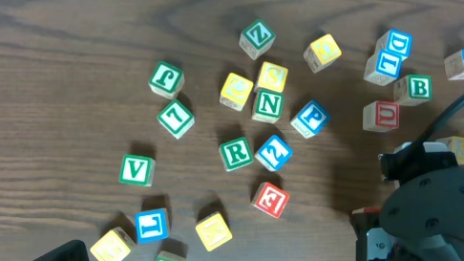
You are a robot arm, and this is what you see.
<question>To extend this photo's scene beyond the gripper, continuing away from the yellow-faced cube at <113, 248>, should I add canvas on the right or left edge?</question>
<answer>Right.</answer>
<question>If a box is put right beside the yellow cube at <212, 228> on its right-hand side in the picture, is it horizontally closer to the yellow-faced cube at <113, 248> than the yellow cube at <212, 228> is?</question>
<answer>No.</answer>
